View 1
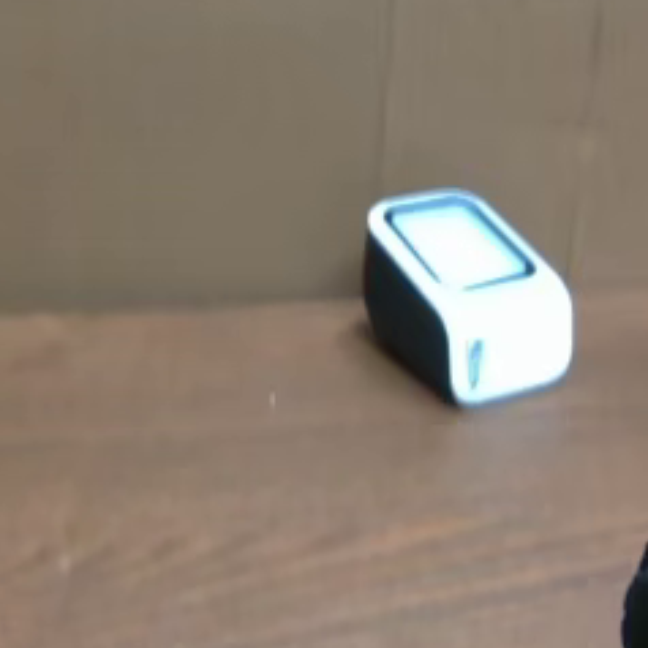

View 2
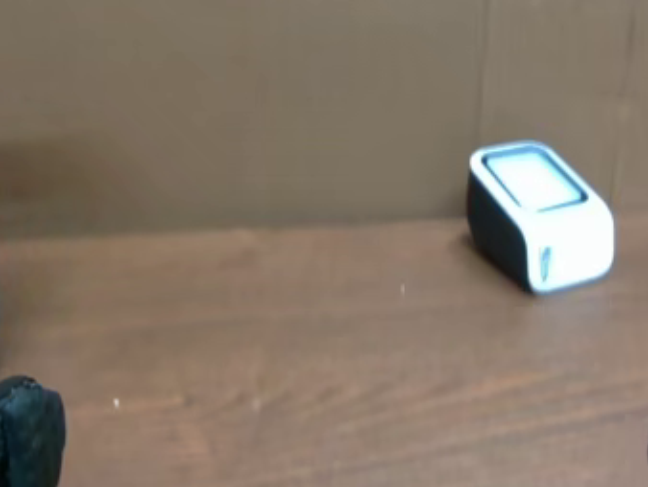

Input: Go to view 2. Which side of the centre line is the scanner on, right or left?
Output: right
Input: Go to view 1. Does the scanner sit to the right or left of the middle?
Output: right
